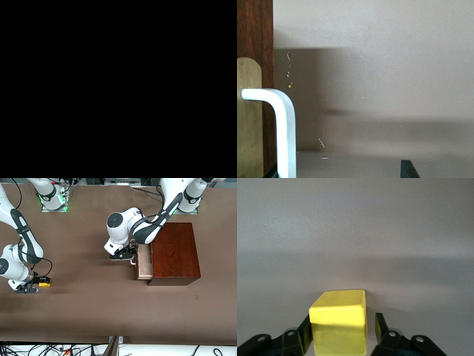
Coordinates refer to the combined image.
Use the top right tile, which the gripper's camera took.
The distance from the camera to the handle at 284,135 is 12.0 cm.
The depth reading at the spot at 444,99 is 26.0 cm.
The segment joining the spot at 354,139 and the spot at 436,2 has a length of 22.6 cm.
